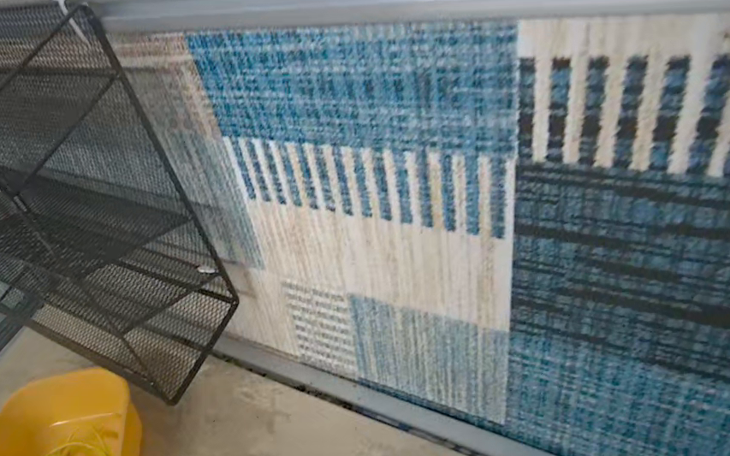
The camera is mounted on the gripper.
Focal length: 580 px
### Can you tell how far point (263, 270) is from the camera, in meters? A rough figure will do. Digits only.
0.56

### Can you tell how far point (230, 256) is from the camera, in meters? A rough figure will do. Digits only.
0.57

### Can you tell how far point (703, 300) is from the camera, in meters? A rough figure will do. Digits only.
0.40

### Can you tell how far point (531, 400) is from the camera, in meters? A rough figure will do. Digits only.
0.51

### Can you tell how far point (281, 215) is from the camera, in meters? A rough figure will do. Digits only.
0.50

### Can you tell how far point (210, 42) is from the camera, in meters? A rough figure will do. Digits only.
0.41

